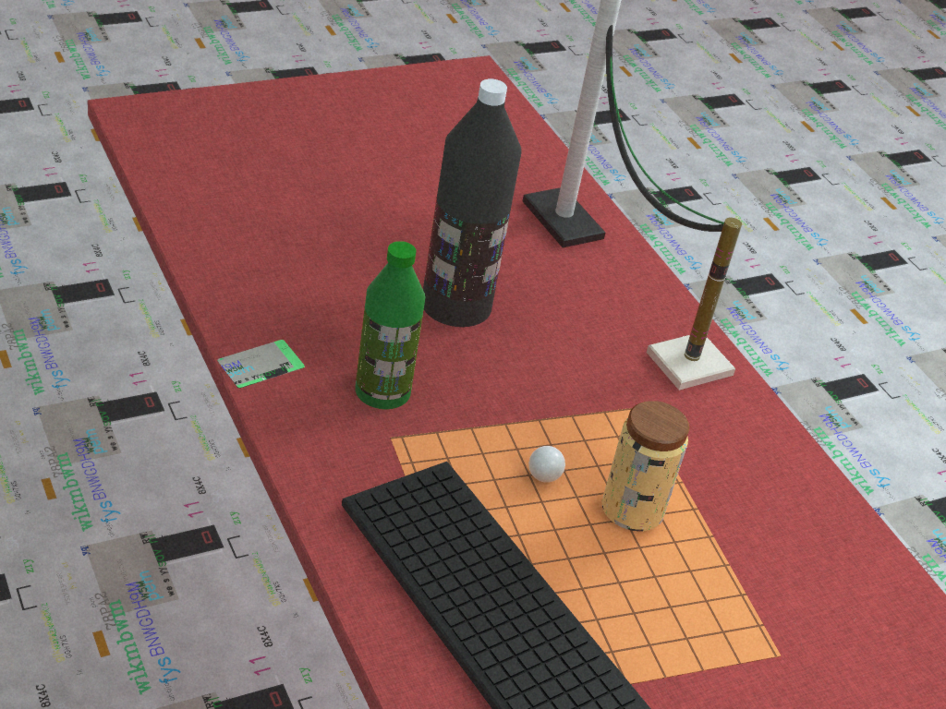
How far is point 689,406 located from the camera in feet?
5.799

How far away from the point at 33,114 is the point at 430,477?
1.945 meters

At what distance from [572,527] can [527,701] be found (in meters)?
0.246

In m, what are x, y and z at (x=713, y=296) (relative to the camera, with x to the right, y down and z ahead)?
(0.280, -0.067, 1.745)

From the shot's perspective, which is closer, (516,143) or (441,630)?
(441,630)

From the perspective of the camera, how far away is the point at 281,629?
2253 mm

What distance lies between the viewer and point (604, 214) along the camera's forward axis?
6.716 ft

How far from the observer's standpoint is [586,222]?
1.999 m

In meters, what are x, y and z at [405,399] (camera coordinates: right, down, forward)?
(-0.077, 0.051, 1.697)

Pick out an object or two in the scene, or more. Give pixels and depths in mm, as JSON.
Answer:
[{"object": "card", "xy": [260, 364], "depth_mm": 1718}, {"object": "jar", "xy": [646, 465], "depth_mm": 1530}]

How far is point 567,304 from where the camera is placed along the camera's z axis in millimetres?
1884

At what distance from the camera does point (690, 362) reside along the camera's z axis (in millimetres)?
1807

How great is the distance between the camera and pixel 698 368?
1800 millimetres

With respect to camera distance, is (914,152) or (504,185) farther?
(914,152)

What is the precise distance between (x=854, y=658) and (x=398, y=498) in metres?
0.490

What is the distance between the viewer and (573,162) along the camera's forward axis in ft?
6.385

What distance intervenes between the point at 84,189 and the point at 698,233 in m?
1.282

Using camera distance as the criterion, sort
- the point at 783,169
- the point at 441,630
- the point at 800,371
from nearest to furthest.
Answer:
the point at 441,630 → the point at 800,371 → the point at 783,169
